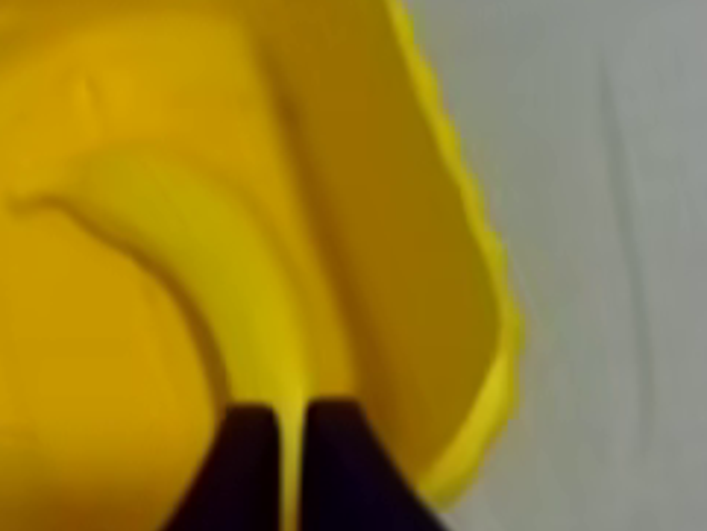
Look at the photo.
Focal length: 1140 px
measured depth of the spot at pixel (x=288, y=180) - 14.5 inches.
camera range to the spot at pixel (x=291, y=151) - 14.6 inches.
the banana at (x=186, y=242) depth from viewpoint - 14.3 inches.
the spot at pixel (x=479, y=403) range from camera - 9.5 inches.
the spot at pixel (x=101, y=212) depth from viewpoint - 14.6 inches.
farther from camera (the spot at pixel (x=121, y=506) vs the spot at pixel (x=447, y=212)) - The spot at pixel (x=121, y=506).
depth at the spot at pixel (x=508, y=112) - 15.1 inches.
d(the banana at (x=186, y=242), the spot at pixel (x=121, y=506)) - 3.4 inches.
